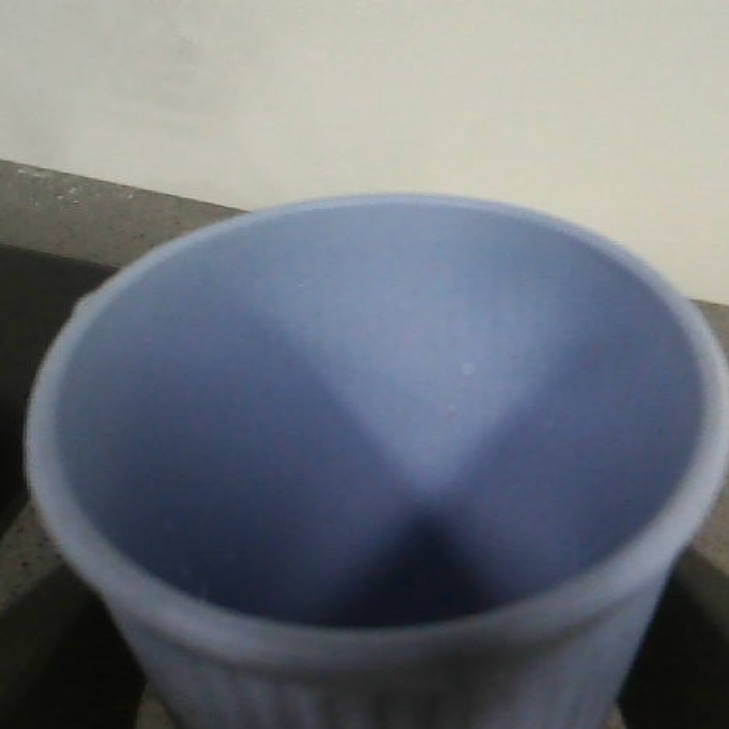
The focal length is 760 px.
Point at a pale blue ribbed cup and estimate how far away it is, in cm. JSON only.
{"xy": [387, 422], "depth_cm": 13.1}
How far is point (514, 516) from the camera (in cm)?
12.8
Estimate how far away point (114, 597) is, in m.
0.067
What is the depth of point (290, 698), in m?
0.063
